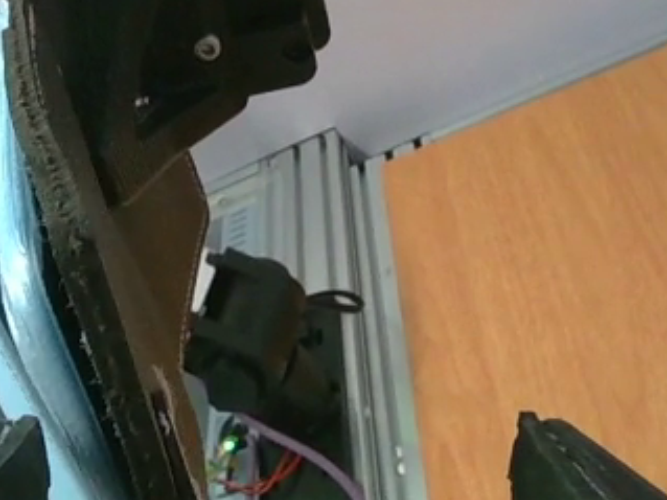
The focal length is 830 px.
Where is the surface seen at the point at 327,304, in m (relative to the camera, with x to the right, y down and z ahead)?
(-0.006, 0.043, 0.670)

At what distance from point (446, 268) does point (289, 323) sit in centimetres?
16.7

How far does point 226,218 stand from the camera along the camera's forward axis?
0.82 meters

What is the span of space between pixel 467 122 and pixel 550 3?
13.6 cm

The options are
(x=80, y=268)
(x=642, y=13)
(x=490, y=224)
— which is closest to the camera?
(x=80, y=268)

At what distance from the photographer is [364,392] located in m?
0.62

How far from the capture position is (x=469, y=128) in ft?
2.44

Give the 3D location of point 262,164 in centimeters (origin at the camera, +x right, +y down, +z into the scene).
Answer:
(-7.5, -9.0, 85.3)

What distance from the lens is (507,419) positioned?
0.55m

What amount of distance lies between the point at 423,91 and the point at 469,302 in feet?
0.86

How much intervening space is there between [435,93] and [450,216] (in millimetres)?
170

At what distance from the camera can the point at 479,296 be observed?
62.4 cm

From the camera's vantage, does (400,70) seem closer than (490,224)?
No

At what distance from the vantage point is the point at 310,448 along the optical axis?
586mm

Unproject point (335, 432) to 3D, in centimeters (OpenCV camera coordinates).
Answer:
(0.1, 12.7, 59.6)

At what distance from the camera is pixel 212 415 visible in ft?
2.17

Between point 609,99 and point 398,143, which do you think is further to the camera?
point 398,143

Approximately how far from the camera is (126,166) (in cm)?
15.5

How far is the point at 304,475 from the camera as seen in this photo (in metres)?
0.58

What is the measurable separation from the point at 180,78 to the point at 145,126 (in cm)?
3.0

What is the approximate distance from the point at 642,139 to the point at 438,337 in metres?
0.22

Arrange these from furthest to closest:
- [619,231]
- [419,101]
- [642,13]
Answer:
[419,101] → [642,13] → [619,231]

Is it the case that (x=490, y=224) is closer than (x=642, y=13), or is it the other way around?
(x=490, y=224)
